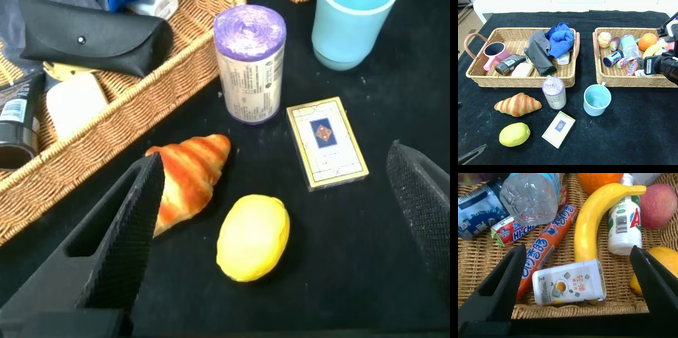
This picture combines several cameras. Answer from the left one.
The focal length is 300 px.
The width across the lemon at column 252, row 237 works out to 5.7cm.
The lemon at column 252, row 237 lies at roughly 25.4cm from the camera.
